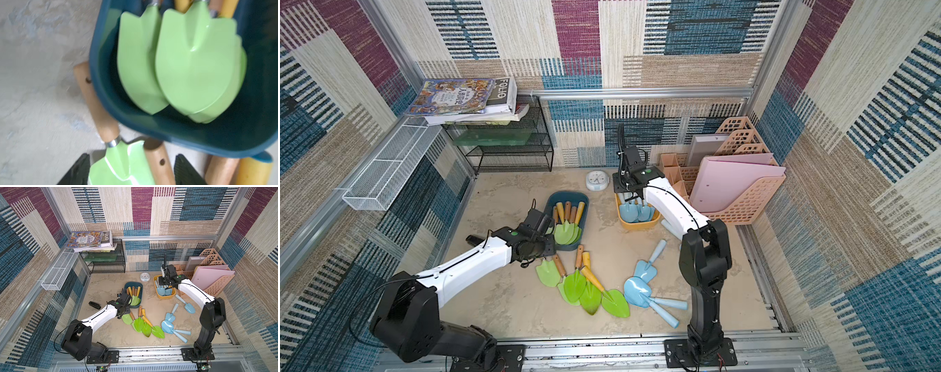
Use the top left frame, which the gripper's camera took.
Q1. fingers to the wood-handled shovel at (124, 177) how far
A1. about 8.7 centimetres

